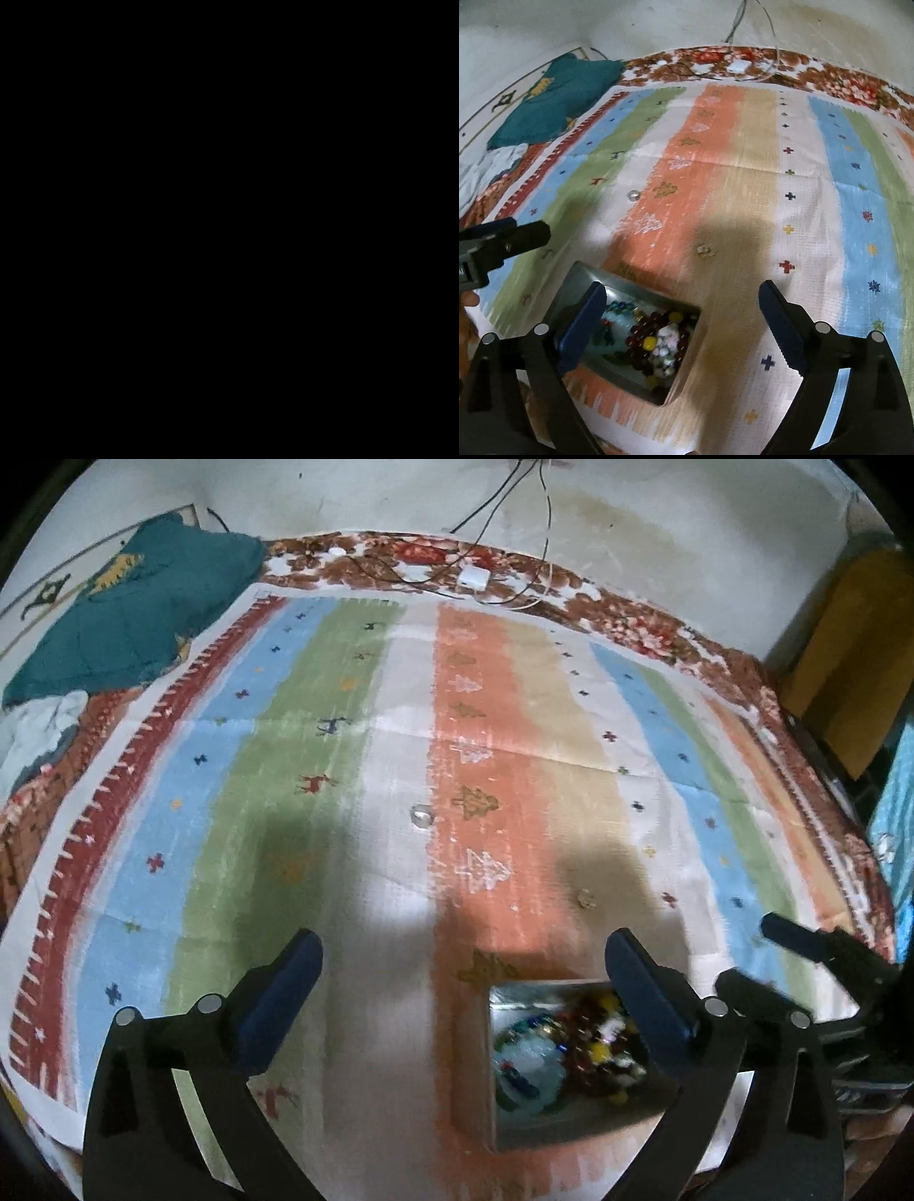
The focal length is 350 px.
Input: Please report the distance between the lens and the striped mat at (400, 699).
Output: 14.7 inches
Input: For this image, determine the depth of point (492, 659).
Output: 18.9 inches
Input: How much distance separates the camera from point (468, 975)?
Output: 8.8 inches
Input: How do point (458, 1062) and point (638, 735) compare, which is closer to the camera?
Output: point (458, 1062)
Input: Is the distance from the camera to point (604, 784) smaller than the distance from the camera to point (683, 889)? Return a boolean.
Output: false
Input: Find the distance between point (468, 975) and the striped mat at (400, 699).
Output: 11.8 inches
